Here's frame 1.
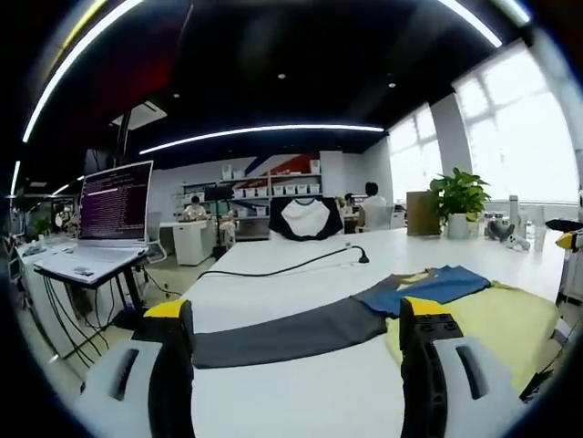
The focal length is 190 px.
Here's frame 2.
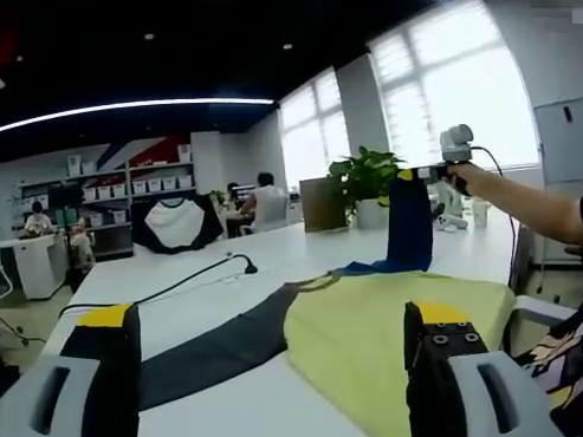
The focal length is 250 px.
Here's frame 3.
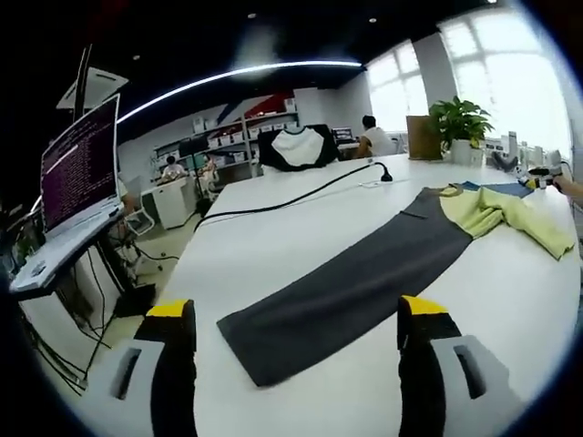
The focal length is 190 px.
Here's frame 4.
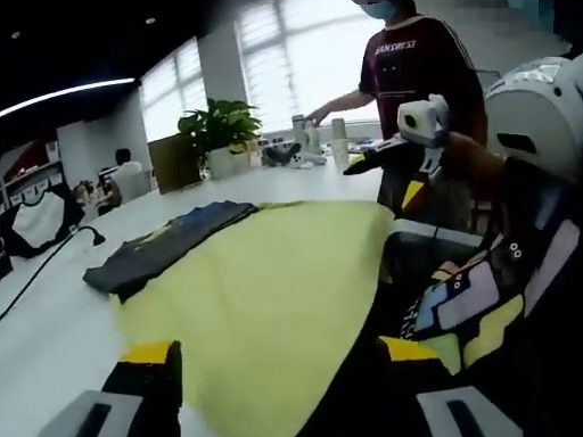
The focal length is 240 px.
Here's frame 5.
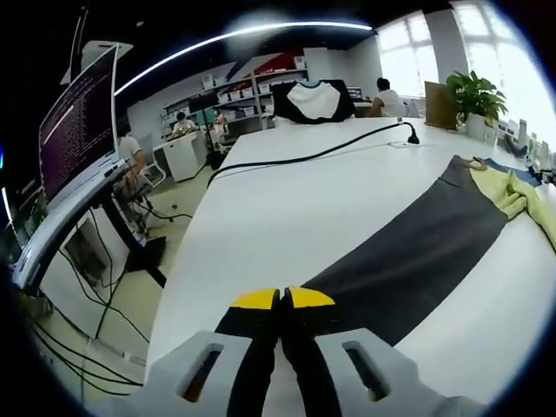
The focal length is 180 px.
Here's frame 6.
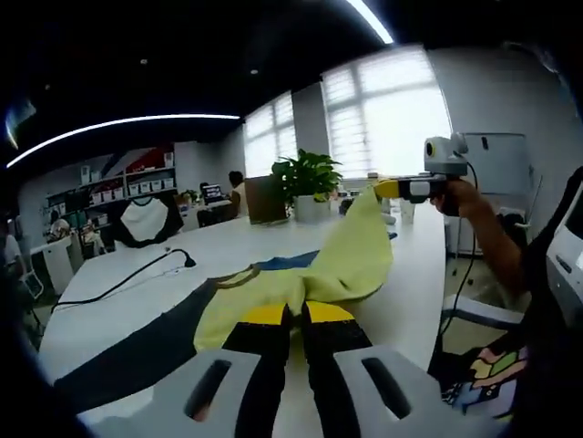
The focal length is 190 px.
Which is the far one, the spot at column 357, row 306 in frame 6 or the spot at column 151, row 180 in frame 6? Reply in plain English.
the spot at column 151, row 180 in frame 6

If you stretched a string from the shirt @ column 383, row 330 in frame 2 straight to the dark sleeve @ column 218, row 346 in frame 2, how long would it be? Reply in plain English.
It's about 0.25 m.

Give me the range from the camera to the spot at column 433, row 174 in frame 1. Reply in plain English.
Estimated at 2.67 m.

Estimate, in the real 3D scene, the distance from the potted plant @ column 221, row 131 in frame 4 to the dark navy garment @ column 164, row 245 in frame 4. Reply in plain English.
0.74 m or so.

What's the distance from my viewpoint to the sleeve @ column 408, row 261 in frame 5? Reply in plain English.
0.12 m, roughly.

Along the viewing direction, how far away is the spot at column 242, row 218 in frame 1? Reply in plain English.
That's 5.17 m.

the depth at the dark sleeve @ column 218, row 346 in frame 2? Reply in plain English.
The depth is 0.33 m.

